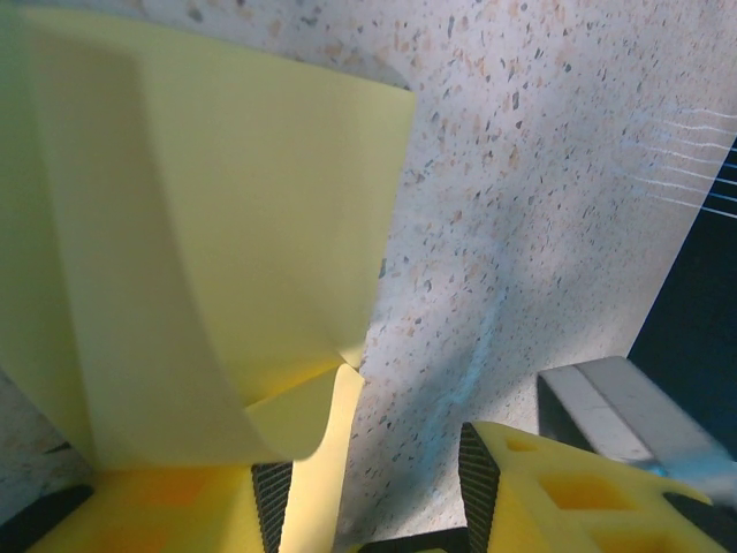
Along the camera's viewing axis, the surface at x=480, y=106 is 10.3 cm out.
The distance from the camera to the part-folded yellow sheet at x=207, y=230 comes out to 6.3 cm.
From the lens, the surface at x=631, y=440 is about 9.1 cm away.
